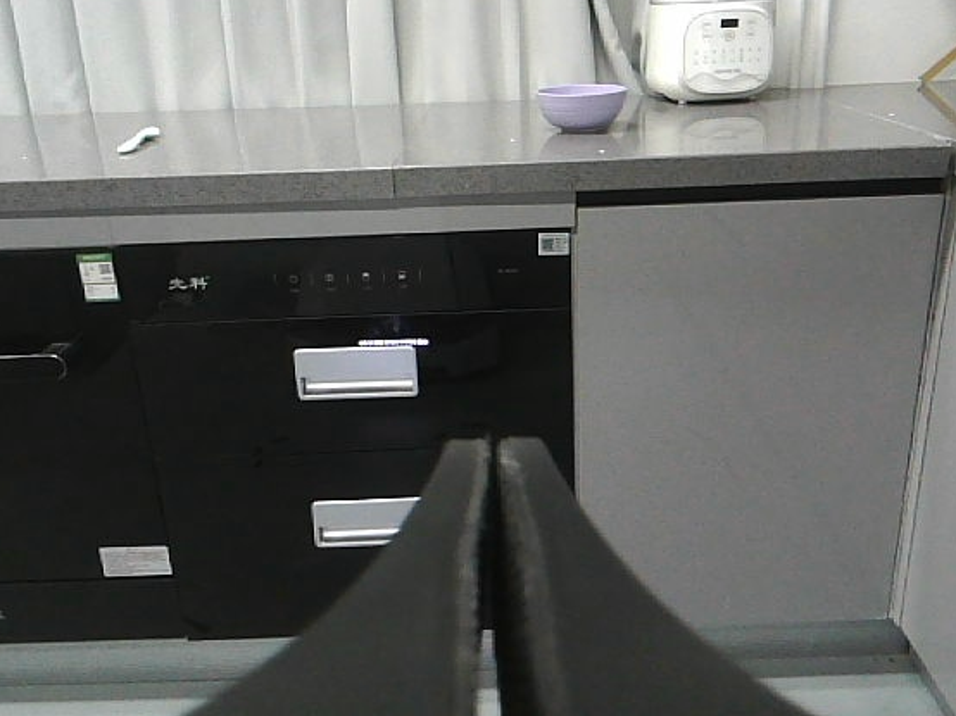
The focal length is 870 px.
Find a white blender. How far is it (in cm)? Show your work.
Location: (710, 14)
Endpoints: (651, 1), (773, 1)
Apparent size = 773 - 651 = 122 px
Physical size ≈ 20.1 cm
Distance = focal length * physical size / apparent size = 870 * 20.1 / 122 = 143.3 cm
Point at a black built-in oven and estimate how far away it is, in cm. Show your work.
Location: (311, 368)
Endpoints: (152, 442), (571, 425)
Apparent size = sqrt((571 - 152)^2 + (442 - 425)^2) = 419 px
Physical size ≈ 58.3 cm
Distance = focal length * physical size / apparent size = 870 * 58.3 / 419 = 121.1 cm
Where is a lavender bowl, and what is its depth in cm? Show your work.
Location: (584, 107)
Endpoints: (540, 108), (620, 108)
Apparent size = 620 - 540 = 80 px
Physical size ≈ 11.3 cm
Distance = focal length * physical size / apparent size = 870 * 11.3 / 80 = 122.9 cm
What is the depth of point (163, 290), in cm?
113.6
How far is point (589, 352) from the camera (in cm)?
116.4
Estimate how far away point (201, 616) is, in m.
1.324
